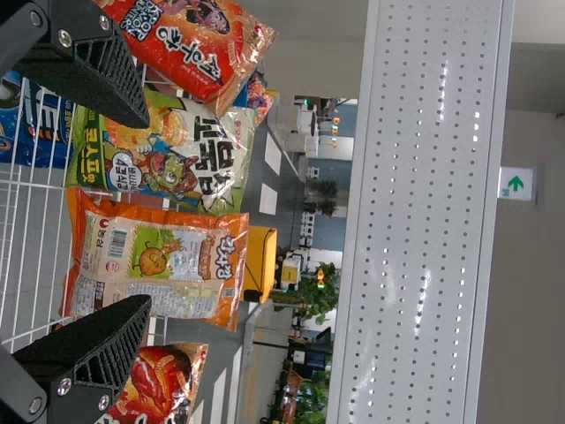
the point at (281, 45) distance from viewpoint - 1.854 m.
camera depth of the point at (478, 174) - 0.456 m.
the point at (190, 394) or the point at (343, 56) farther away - The point at (343, 56).
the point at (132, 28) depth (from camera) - 0.417 m.
